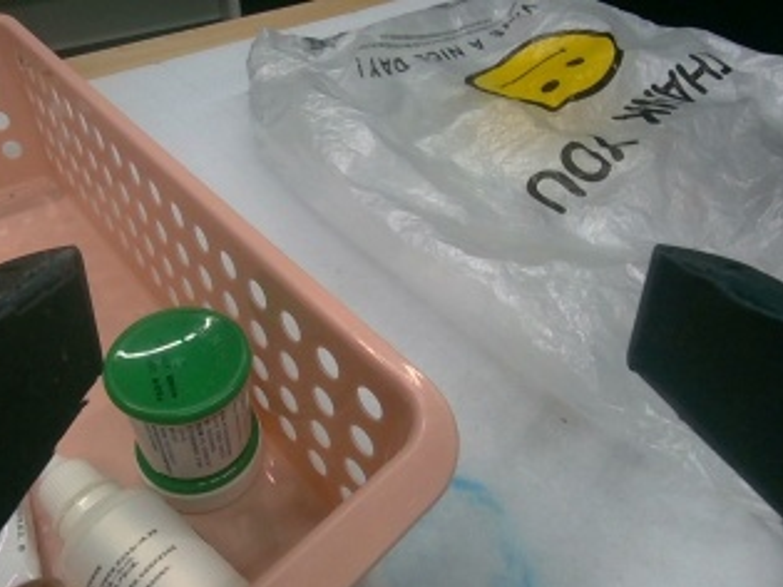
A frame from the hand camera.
Looking at the picture, what's the actual width of the green-lidded jar in mm? No need to be exact. Tell me briefly.
Answer: Somewhere near 32 millimeters.
how long is the thing, the green-lidded jar
Give it in mm. No need to be exact. Tell me briefly.
Answer: Around 63 millimeters long.
What's the camera's distance to the white bottle in mm? No need to be exact. Tell me briefly.
Answer: Close to 134 millimeters.
At what distance from the camera does the green-lidded jar appear in mm? No need to be exact. Tell me briefly.
Answer: About 149 millimeters from the camera.
